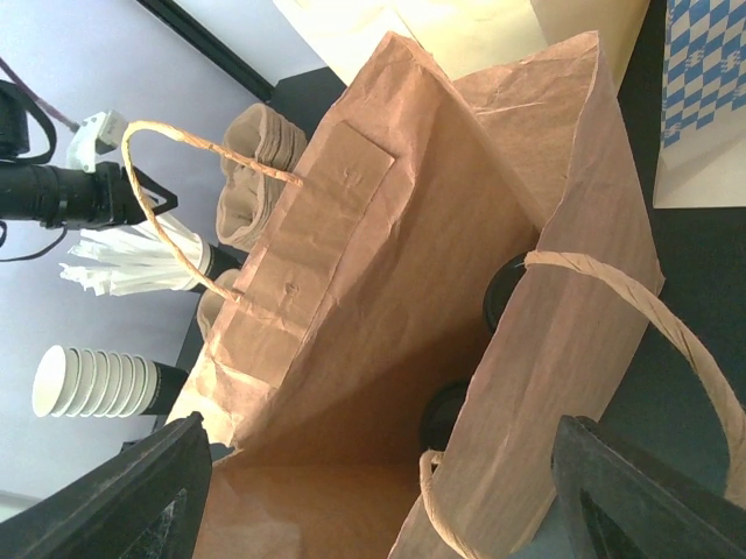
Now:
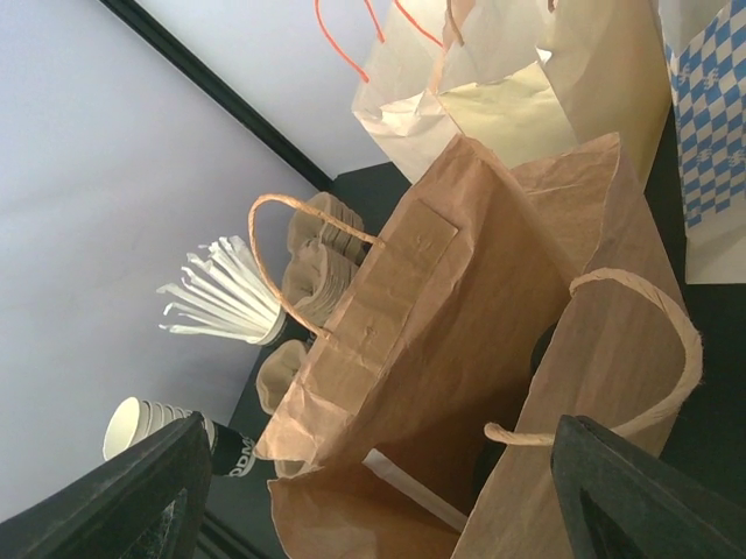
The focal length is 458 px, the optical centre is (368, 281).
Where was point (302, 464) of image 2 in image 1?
[219, 446]
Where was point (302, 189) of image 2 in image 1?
[240, 98]
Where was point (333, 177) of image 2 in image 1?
[274, 83]
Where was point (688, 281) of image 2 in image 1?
[656, 204]
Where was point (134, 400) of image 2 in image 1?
[59, 348]
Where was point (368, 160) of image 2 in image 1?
[307, 63]
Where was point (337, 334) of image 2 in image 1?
[250, 295]
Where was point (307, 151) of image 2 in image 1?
[240, 52]
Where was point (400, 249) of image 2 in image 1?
[323, 187]
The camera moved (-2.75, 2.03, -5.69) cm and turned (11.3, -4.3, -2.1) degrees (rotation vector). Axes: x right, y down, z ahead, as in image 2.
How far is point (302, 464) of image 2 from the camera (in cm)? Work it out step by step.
In image 1: (219, 446)
Lens distortion: small
Corrected for the turn = (219, 446) rotated by (-11.3, 4.3, 2.1) degrees = (236, 546)
Shift in y = 546 - 464 = 82 px
Pixels from centre = 546 - 281 = 265 px
Depth = (focal length * move down - pixels from centre * move ahead) / shift = (458 * 2.03 - 265 * (-5.69)) / 82 = (929.74 - (-1507.85)) / 82 = 2437.59 / 82 = 29.7 cm
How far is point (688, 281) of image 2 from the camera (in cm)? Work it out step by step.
In image 1: (656, 204)
Lens distortion: small
Corrected for the turn = (656, 204) rotated by (-11.3, 4.3, 2.1) degrees = (704, 305)
Shift in y = 305 - 281 = 24 px
Pixels from centre = 305 - 281 = 24 px
Depth = (focal length * move down - pixels from centre * move ahead) / shift = (458 * 2.03 - 24 * (-5.69)) / 24 = (929.74 - (-136.56)) / 24 = 1066.3 / 24 = 44.4 cm
